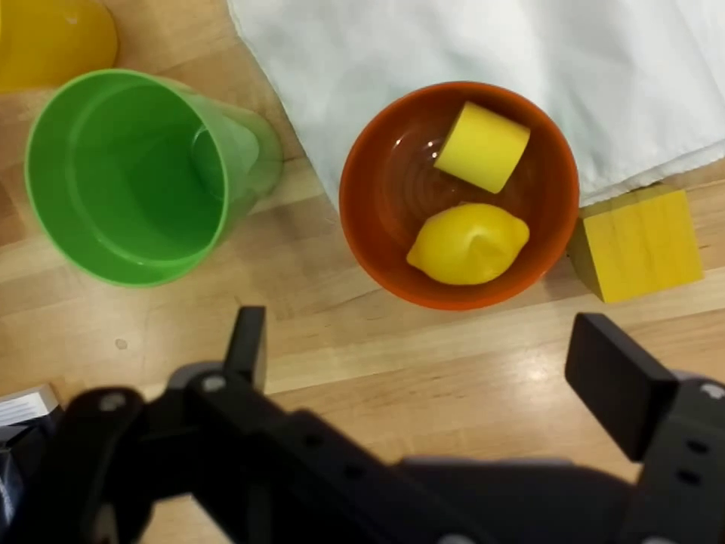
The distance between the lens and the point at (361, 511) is 7.4 centimeters.
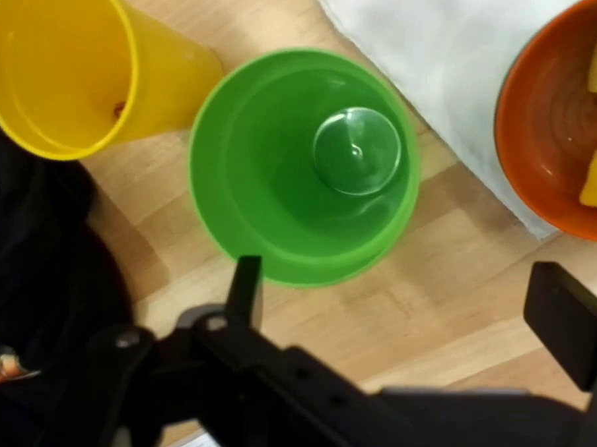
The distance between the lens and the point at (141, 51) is 21.8 centimeters.
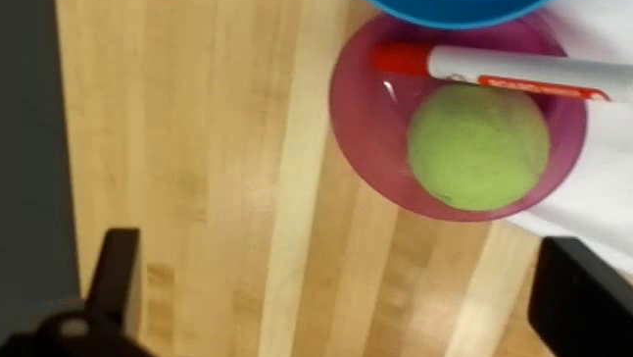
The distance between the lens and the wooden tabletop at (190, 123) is 47.5 centimeters.
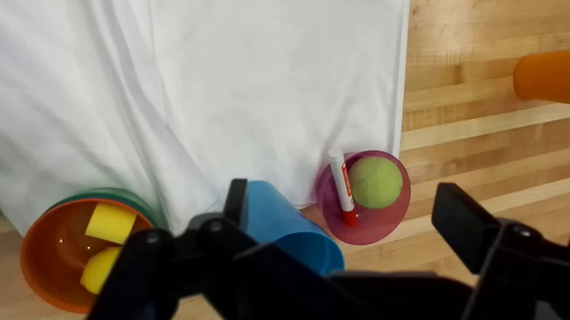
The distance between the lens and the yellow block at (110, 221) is 30.8 centimeters.
